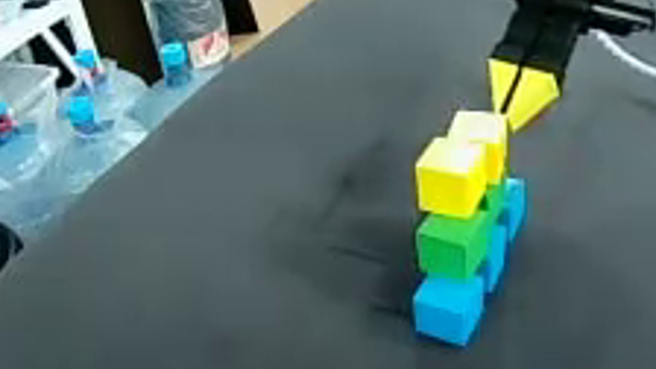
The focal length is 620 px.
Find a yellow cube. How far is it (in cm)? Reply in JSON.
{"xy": [452, 168], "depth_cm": 32.2}
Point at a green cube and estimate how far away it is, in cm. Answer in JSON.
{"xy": [452, 247], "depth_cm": 32.4}
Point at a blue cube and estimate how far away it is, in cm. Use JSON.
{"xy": [446, 308], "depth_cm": 32.6}
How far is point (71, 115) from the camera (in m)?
1.216
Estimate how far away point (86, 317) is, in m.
0.380
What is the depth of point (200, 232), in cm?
43.8
